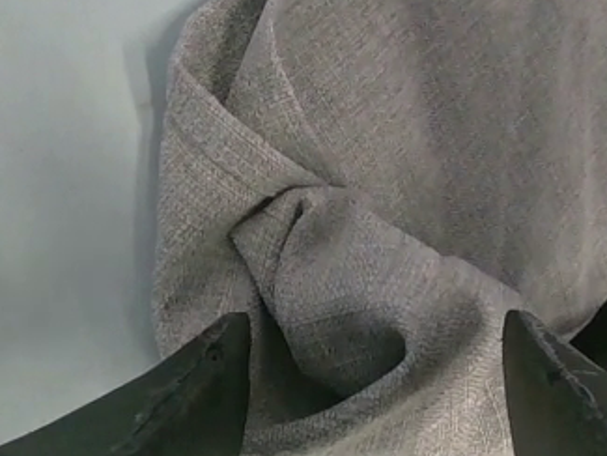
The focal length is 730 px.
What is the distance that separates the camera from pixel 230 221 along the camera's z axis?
0.531ft

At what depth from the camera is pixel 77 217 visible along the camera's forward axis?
0.150 metres

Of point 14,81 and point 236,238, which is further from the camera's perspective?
point 236,238

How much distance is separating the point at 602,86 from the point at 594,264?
63mm

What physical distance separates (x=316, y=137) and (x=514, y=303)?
0.217 ft

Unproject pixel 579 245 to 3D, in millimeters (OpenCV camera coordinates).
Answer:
(96, 6, 243)

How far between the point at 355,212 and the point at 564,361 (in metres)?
0.069

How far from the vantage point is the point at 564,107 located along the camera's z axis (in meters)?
0.234

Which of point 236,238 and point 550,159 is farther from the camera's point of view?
point 550,159

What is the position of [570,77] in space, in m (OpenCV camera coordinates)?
(0.089, -0.051, 0.236)

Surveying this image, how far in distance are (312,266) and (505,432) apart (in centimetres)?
5.9

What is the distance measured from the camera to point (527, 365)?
12.0 cm

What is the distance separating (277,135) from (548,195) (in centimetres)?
10.8

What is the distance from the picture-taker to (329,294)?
15.7cm

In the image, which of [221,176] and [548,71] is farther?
[548,71]

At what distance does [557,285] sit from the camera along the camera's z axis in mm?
239

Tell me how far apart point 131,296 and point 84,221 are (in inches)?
0.73

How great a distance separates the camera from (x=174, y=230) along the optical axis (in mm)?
158

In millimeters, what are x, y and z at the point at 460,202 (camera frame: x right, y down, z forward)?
(46, -8, 211)

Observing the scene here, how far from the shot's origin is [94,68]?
14.9 centimetres

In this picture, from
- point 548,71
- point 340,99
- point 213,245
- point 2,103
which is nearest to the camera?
point 2,103

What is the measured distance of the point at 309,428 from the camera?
15.2cm

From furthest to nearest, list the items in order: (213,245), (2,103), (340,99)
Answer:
(340,99)
(213,245)
(2,103)
